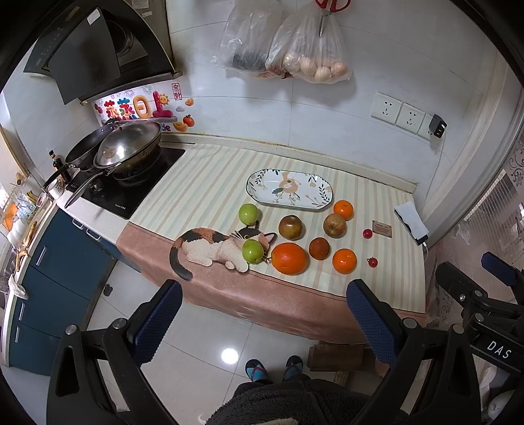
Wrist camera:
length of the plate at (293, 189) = 28.3 centimetres
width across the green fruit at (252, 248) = 5.3 centimetres
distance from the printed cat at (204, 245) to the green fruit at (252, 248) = 14.6 centimetres
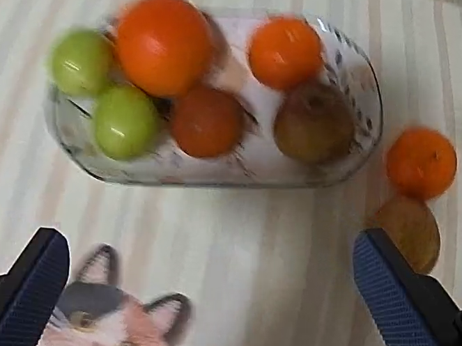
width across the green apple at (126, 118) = 4.9 centimetres
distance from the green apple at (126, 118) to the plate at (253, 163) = 10.7 centimetres
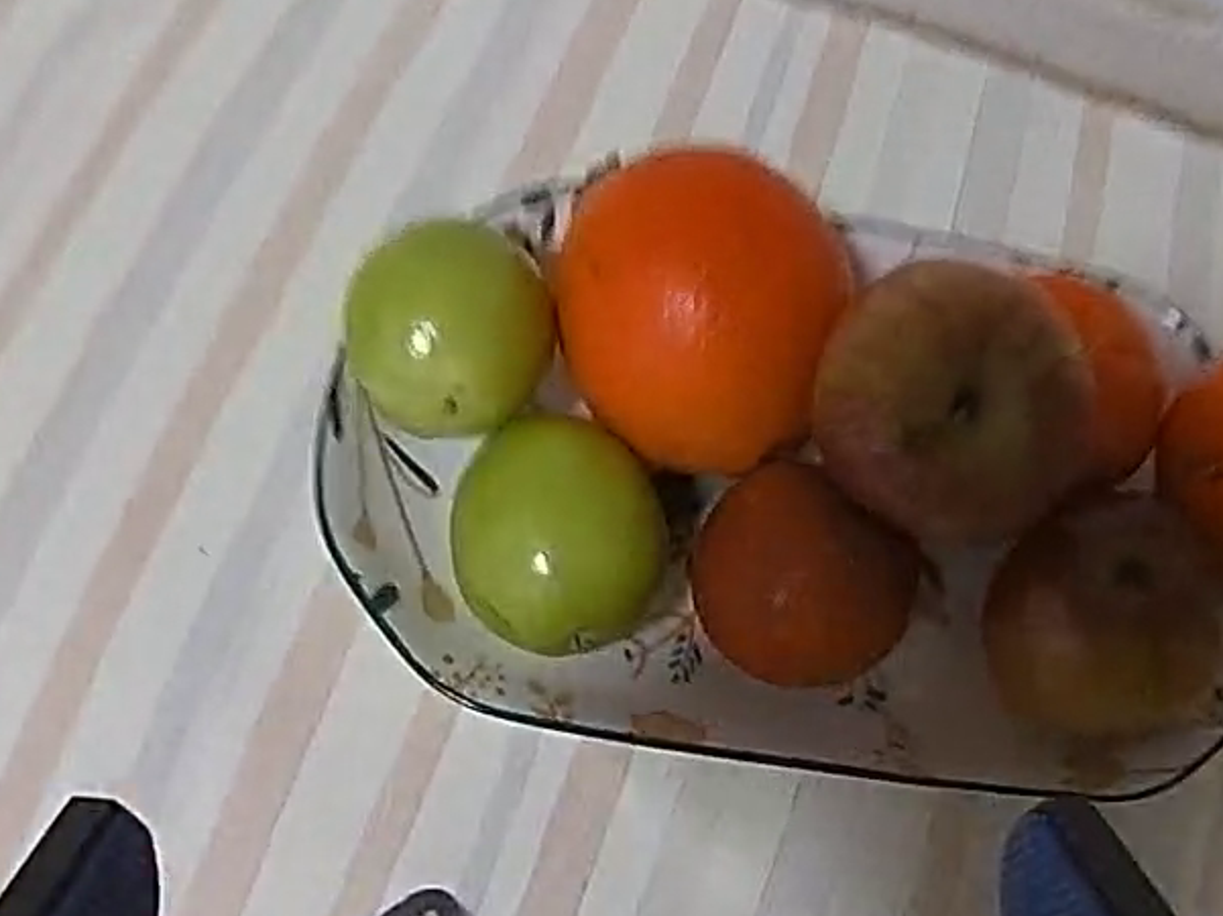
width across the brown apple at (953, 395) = 6.1 centimetres
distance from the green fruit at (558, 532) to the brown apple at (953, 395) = 9.6 centimetres
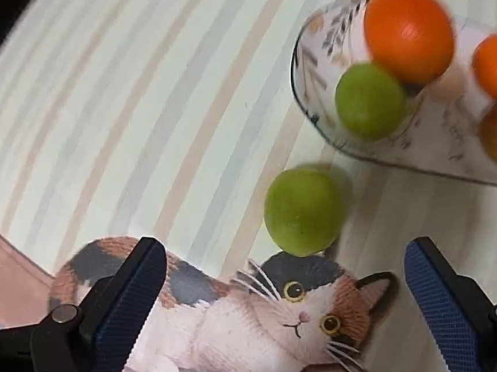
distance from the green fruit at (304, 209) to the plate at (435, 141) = 13.7 centimetres
